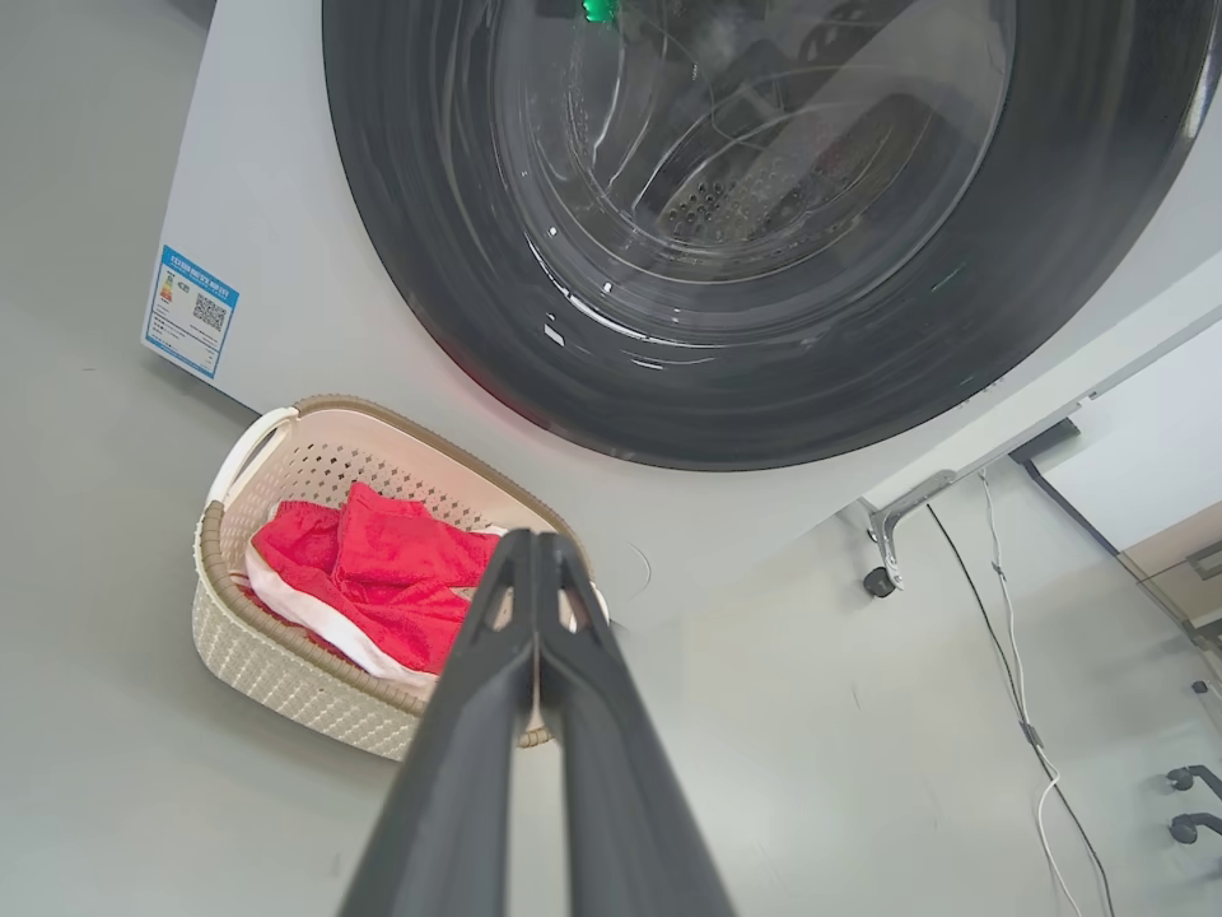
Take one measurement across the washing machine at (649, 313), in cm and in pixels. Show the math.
Actual size: about 73.8 cm
Endpoints: (145, 313), (1133, 313)
Size in the image = 1133 - 145 = 988 px
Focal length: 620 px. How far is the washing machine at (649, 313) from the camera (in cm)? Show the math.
Depth = focal length * actual size / size in the image = 620 * 73.8 / 988 = 46.3 cm
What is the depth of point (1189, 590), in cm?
319.1
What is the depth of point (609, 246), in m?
0.454
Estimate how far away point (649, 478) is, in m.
0.551
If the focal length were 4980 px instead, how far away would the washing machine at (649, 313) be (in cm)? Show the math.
Depth = focal length * actual size / size in the image = 4980 * 73.8 / 988 = 372.0 cm
